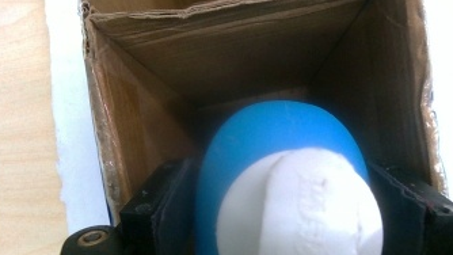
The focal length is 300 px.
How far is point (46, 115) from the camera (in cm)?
26.5
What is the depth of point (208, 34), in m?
0.103
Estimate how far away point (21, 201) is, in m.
0.265
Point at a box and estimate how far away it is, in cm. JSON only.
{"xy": [193, 56], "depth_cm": 12.1}
